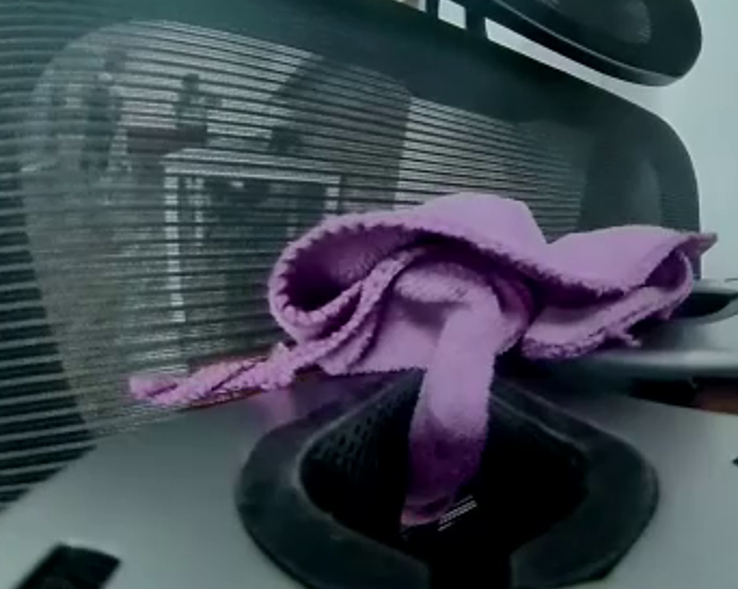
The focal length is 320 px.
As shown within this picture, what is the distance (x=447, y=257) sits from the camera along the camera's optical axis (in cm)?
9.8

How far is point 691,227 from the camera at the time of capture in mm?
250

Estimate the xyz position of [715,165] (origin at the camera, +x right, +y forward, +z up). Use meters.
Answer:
(0.449, 0.252, 0.142)

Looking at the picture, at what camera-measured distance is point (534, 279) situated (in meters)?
0.094

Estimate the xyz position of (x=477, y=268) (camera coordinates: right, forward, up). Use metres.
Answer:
(0.033, 0.097, 0.007)

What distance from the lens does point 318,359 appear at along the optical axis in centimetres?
11.0

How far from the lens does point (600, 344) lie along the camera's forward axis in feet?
0.304

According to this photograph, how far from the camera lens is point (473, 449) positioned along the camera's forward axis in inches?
3.58

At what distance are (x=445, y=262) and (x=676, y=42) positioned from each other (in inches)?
12.14

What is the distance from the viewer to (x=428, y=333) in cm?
10.3

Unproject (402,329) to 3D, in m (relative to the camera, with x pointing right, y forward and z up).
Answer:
(0.010, 0.106, -0.011)

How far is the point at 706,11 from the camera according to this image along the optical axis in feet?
0.573

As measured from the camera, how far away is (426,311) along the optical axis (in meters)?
0.101
